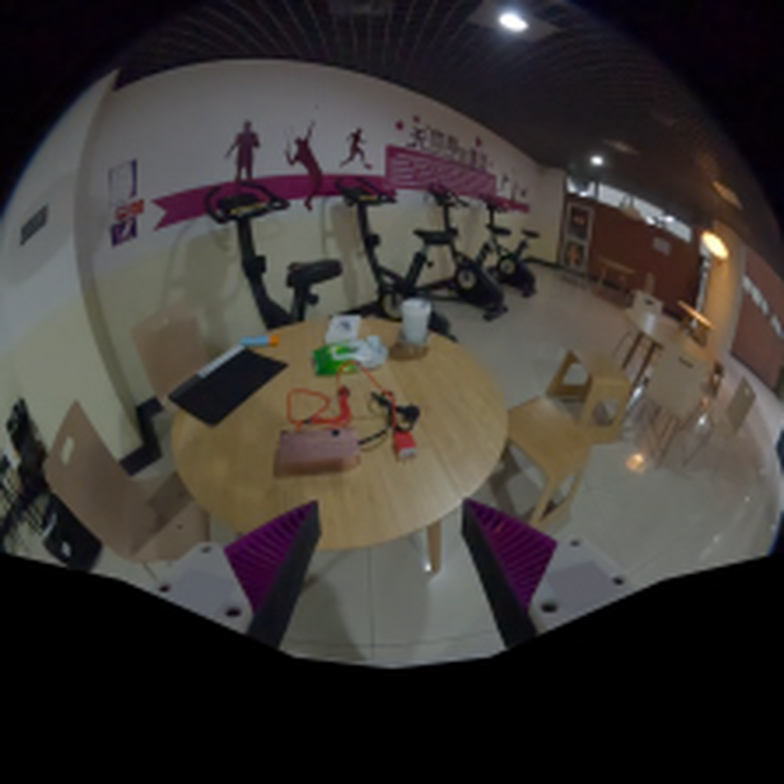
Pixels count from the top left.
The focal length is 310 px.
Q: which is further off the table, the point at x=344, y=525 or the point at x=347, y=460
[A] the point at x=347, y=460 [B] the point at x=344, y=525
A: A
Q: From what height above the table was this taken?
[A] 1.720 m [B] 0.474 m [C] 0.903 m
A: B
